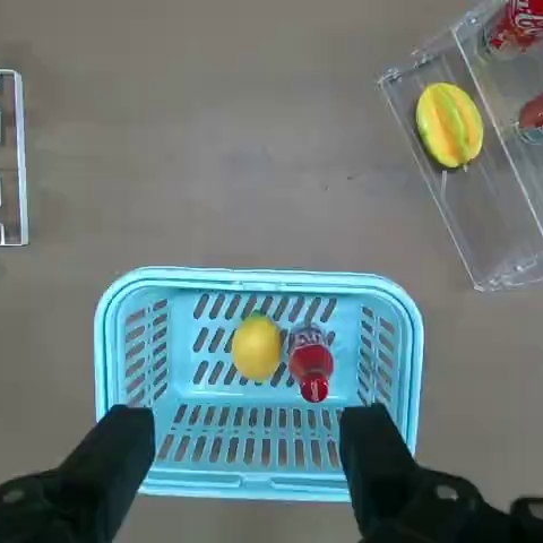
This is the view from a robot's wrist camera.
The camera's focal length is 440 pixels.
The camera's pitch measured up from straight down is 6 deg.
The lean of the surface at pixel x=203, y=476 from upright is 16 deg.
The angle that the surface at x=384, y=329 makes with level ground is 84 deg.
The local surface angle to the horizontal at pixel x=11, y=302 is 0 deg.
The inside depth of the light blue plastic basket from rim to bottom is 179 millimeters.
